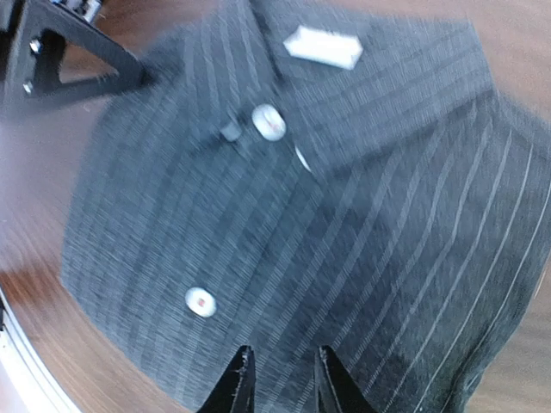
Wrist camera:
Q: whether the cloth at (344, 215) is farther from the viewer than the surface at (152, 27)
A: No
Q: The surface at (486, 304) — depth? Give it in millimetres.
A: Close to 95 millimetres.
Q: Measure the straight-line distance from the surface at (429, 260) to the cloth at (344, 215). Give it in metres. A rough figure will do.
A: Estimated: 0.04 metres.
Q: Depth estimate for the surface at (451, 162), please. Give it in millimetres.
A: It's 108 millimetres away.
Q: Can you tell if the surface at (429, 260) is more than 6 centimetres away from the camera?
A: Yes
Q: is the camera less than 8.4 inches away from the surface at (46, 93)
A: Yes
